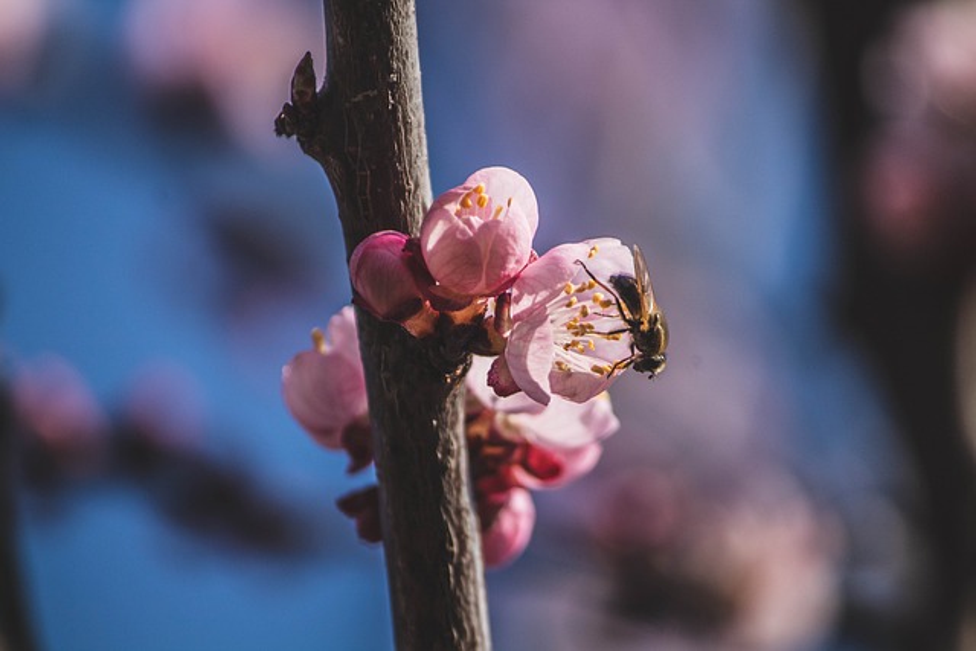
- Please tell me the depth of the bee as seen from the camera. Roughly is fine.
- ~0.15 m.
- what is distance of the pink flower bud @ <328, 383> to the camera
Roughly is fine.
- ~0.14 m.
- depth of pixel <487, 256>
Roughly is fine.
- ~0.13 m.
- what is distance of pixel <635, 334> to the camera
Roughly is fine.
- ~0.15 m.
